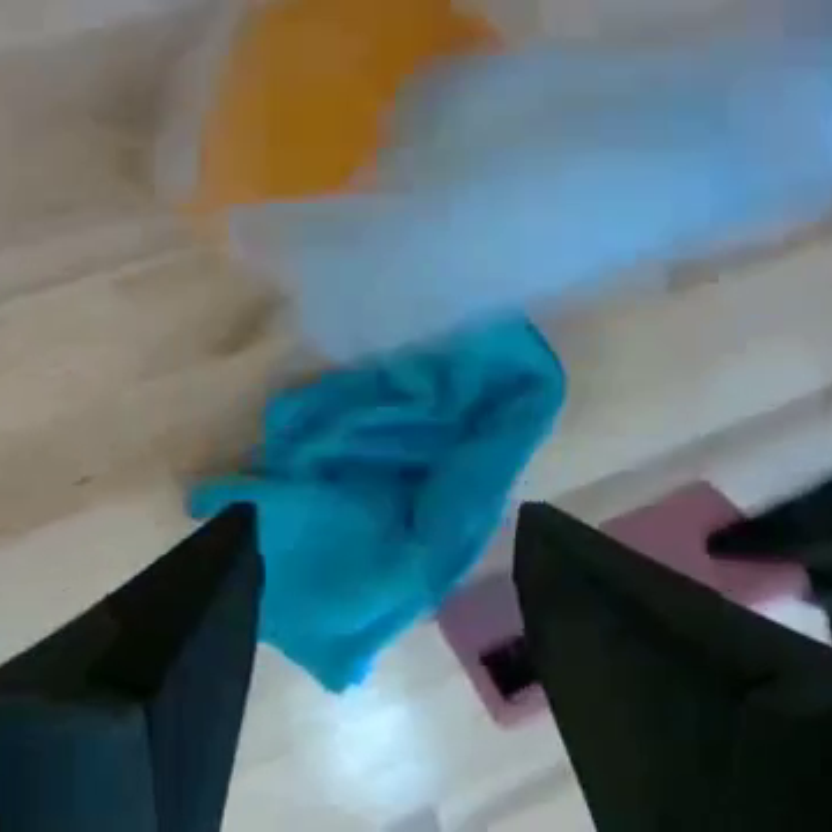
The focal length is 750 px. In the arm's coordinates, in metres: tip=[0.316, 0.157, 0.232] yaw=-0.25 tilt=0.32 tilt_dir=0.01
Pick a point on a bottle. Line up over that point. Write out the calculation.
Bottle: at (340, 93)
Going straight down, the gripper lands at: (196, 316)
Error right in the image ≈ 0.064 m
Error up in the image ≈ 0.094 m
Image right, in the arm's axes = (cos(yaw), sin(yaw)) = (cos(-0.25), sin(-0.25)) = (0.969, -0.247)
Image up, in the arm's axes = (-sin(yaw), cos(yaw)) = (0.247, 0.969)
Move = error right × image right + error up × image up = 0.064 × (0.969, -0.247) + 0.094 × (0.247, 0.969) = (0.085, 0.075) m
Target = tip + move = (0.316, 0.157) + (0.085, 0.075) = (0.401, 0.232) m
Distance to move = √(0.085² + 0.075²) = 0.113 m
Lined up before moving (within 0.02 m)? 0.113 ≥ 0.02, so no
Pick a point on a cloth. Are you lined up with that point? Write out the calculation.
Cloth: at (396, 491)
Going straight down, the gripper lands at: (196, 316)
Error right in the image ≈ 0.087 m
Error up in the image ≈ -0.083 m
Image right, in the arm's axes = (cos(yaw), sin(yaw)) = (cos(-0.25), sin(-0.25)) = (0.969, -0.247)
Image up, in the arm's axes = (-sin(yaw), cos(yaw)) = (0.247, 0.969)
Move = error right × image right + error up × image up = 0.087 × (0.969, -0.247) + (-0.083) × (0.247, 0.969) = (0.064, -0.102) m
Target = tip + move = (0.316, 0.157) + (0.064, -0.102) = (0.380, 0.055) m
Distance to move = √(0.064² + (-0.102)²) = 0.120 m
Lined up (within 0.02 m)? 0.120 ≥ 0.02, so no
